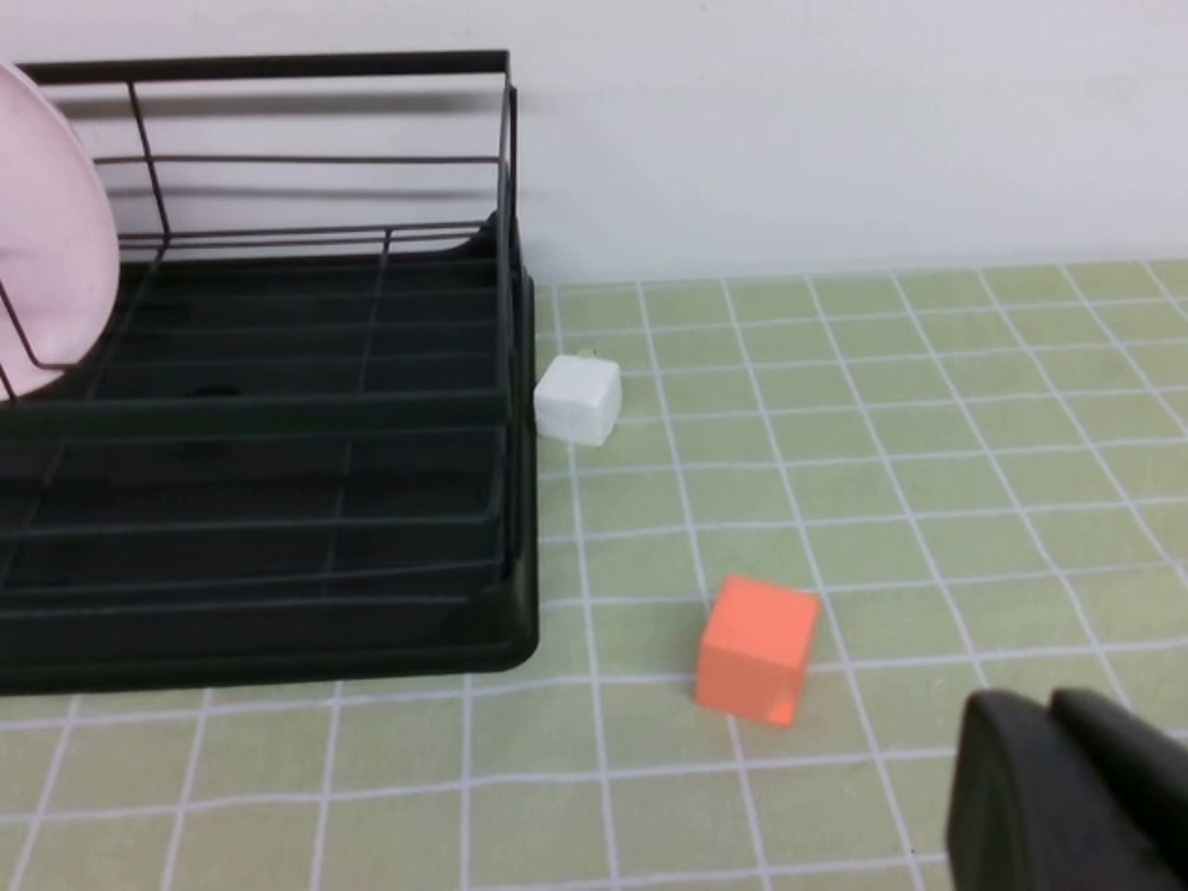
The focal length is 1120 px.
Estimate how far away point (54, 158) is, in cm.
48.1
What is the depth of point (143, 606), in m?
0.408
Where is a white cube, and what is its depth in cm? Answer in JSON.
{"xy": [578, 398], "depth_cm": 50.7}
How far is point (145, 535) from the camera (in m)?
0.437
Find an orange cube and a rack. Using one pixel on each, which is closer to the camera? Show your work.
Orange cube: pixel (760, 646), depth ≈ 38.5 cm
Rack: pixel (281, 466), depth ≈ 47.7 cm
Depths: 38.5 < 47.7
Closer: orange cube
